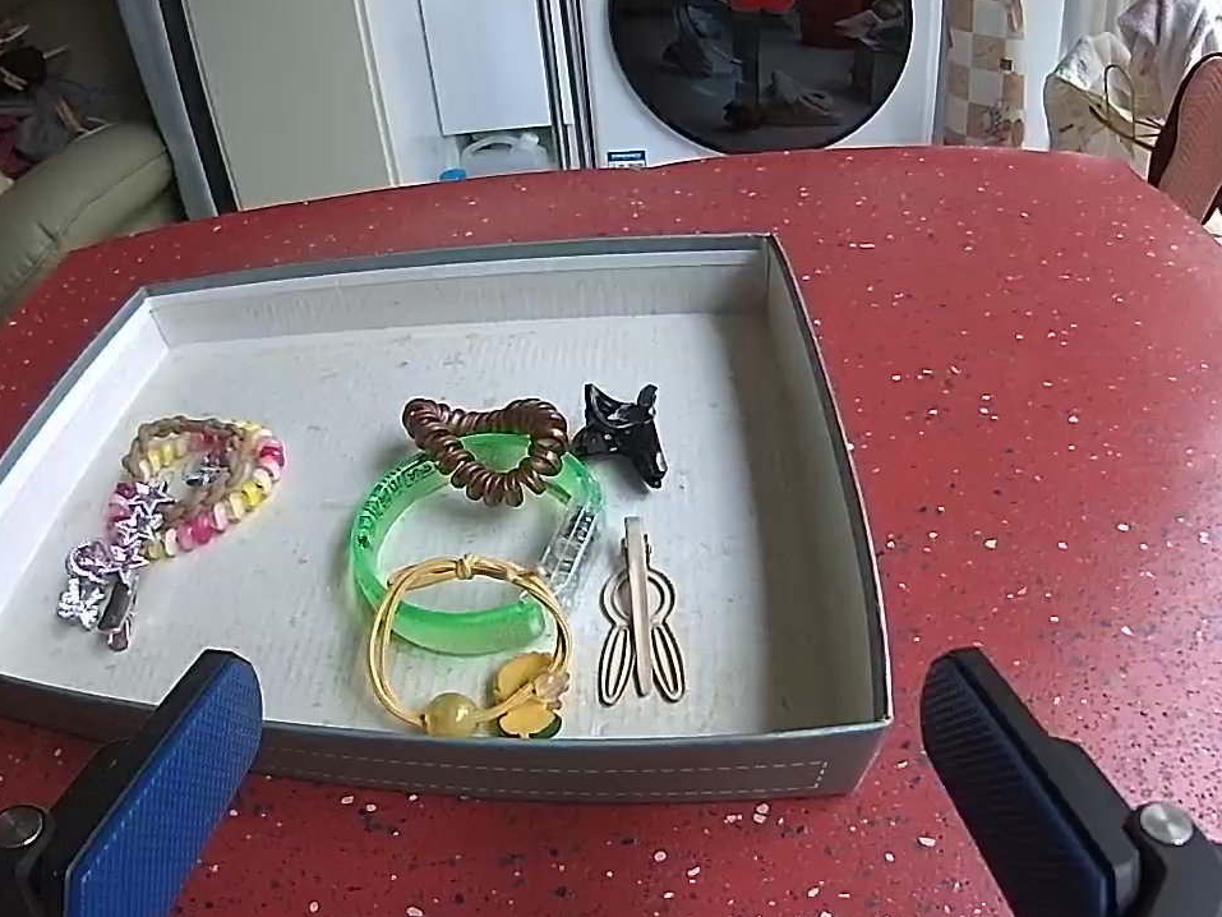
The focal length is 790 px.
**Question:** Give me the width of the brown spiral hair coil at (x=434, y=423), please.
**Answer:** 4.4 cm

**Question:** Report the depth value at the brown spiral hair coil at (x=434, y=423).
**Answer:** 23.9 cm

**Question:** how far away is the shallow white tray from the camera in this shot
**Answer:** 22.5 cm

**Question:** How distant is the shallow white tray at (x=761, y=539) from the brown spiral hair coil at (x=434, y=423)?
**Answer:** 10.4 cm

